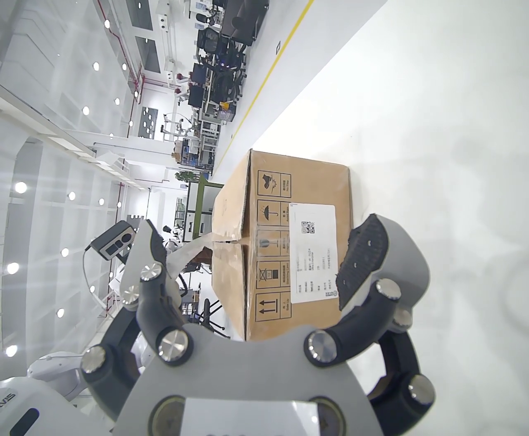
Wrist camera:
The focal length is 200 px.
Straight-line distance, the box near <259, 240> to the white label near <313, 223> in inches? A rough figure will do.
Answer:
3
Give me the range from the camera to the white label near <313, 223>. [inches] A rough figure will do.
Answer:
10
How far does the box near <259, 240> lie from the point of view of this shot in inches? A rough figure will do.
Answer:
9
